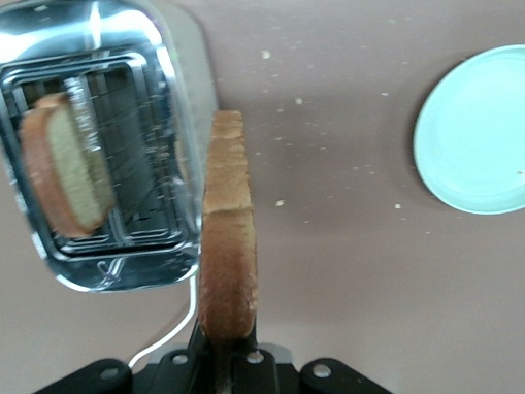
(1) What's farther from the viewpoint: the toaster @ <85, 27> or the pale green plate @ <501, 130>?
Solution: the pale green plate
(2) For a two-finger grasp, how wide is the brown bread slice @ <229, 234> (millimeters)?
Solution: 19 millimeters
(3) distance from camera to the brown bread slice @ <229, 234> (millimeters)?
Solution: 136 millimeters
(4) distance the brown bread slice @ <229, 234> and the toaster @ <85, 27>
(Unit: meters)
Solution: 0.218 meters
